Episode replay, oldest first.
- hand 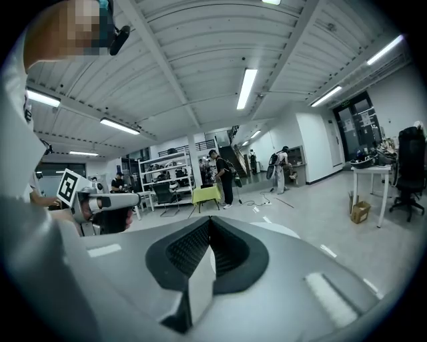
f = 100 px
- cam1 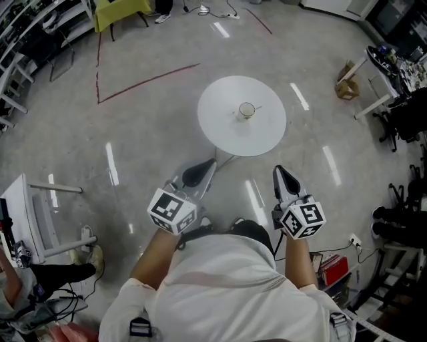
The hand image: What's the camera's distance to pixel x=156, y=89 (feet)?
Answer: 5.6
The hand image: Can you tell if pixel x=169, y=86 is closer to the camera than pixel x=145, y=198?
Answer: yes
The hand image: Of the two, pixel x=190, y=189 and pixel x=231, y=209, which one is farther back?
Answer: pixel x=190, y=189
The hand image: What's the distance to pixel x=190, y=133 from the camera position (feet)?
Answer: 13.0
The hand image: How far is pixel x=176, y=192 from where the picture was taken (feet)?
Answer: 11.6
